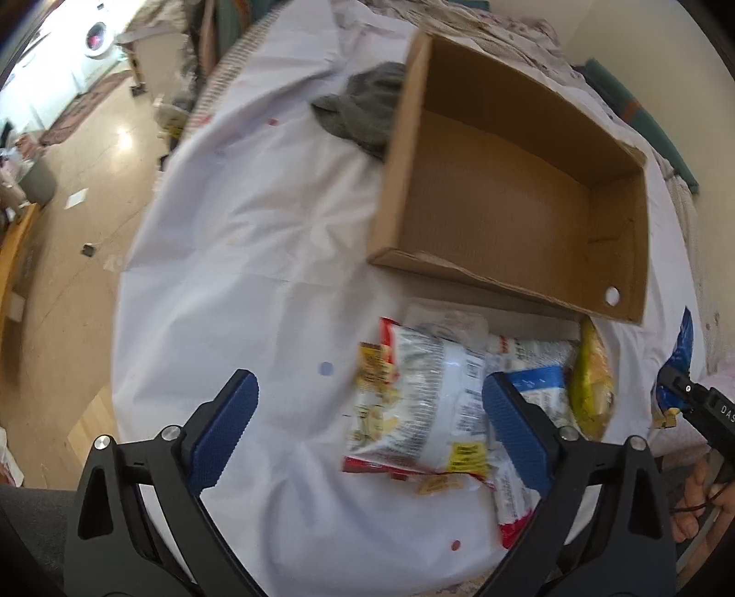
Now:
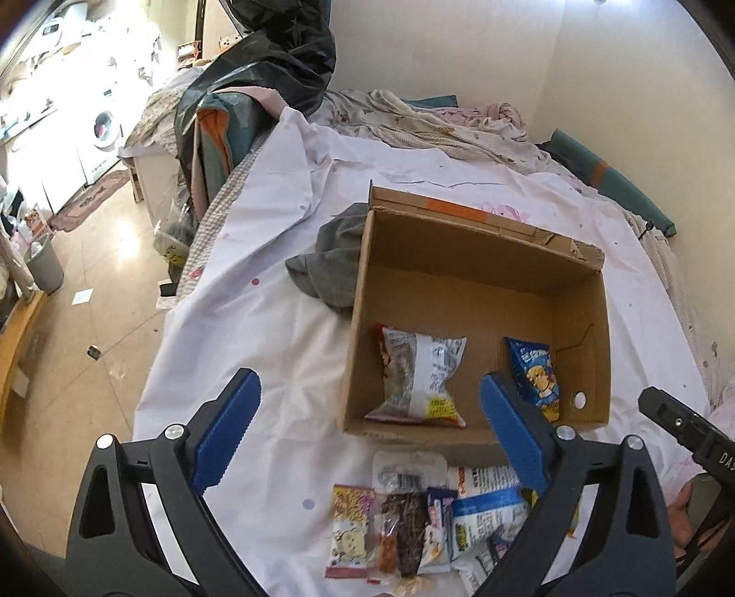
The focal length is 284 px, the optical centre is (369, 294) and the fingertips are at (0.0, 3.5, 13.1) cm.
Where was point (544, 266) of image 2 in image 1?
[591, 148]
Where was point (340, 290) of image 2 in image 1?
[375, 126]
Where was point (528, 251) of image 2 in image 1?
[581, 125]
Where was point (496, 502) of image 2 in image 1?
[542, 381]
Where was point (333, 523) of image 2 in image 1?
[356, 393]
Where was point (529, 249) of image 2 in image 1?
[584, 122]
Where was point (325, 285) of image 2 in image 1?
[359, 121]
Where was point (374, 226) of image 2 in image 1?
[429, 50]
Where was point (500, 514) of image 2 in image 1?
[547, 396]
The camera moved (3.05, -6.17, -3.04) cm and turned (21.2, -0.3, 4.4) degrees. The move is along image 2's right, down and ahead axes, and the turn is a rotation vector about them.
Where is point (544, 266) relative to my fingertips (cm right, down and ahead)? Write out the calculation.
Same point in image 1: (591, 148)
Lens distortion: too large to triangulate
Depth ≈ 27.1 cm
Right of the camera ≈ 19.5 cm
Down from the camera ≈ -3.2 cm
Offset = (right, down, depth) - fingertips = (19.5, -3.2, 27.1) - (0.0, 3.5, 13.1) = (19.5, -6.7, 14.0) cm
Between the fingers? no
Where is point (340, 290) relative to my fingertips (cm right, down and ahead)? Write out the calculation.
Same point in image 1: (375, 126)
Lens distortion: too large to triangulate
Depth ≈ 32.3 cm
Right of the camera = (x - centre x) × depth / focal length = (340 - 369) × 32.3 / 284 = -3.3 cm
Down from the camera = (y - centre y) × depth / focal length = (290 - 294) × 32.3 / 284 = -0.5 cm
Offset = (right, down, depth) - fingertips = (-3.3, -0.5, 32.3) - (0.0, 3.5, 13.1) = (-3.3, -4.0, 19.2) cm
Between the fingers? no
